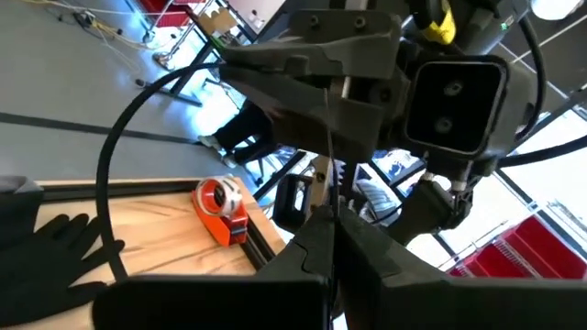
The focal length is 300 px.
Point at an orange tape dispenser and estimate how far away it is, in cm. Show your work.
Pixel: (223, 210)
Edge pixels: (212, 177), (230, 244)
Size in the image = √((230 - 212)² + (244 - 177)²) = 69 px
Physical size ≈ 15.7 cm
Depth = focal length × physical size / size in the image = 300 × 15.7 / 69 = 68.3 cm
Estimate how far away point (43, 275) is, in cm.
34.7
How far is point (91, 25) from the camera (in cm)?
298.1
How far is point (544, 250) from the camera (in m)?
2.473
